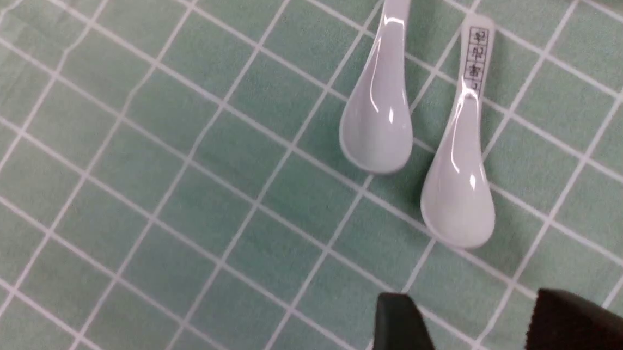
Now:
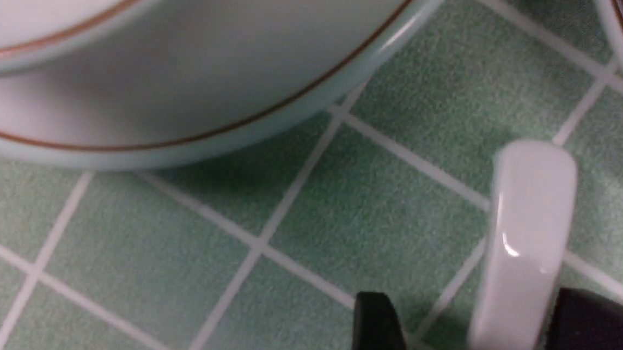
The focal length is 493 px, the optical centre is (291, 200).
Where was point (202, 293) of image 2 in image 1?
[267, 18]
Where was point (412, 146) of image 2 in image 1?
out of view
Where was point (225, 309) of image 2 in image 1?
[278, 25]
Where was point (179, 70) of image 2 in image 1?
out of view
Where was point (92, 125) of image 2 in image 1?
out of view
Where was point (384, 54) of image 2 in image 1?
out of view
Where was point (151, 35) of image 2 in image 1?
out of view
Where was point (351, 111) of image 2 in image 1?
out of view
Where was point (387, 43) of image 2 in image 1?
out of view
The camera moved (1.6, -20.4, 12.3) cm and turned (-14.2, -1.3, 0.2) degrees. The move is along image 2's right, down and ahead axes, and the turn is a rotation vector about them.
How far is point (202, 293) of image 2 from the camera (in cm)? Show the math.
In image 1: (267, 18)
Lens distortion: small
Without the rotation = (267, 18) rotated by (14.2, 1.3, -0.2) degrees = (275, -138)
Disparity in y = -138 - 293 = -431 px
Pixels from centre = -138 - 200 = -338 px
Depth = (focal length * move down - pixels from centre * move ahead) / disparity = (493 * (-20.4) - (-338) * 12.3) / (-431) = (-10057.2 - (-4157.4)) / (-431) = -5899.8 / (-431) = 13.7 cm
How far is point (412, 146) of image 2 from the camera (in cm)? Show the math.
In image 1: out of view, so can't triangulate
Depth: about 12.5 cm
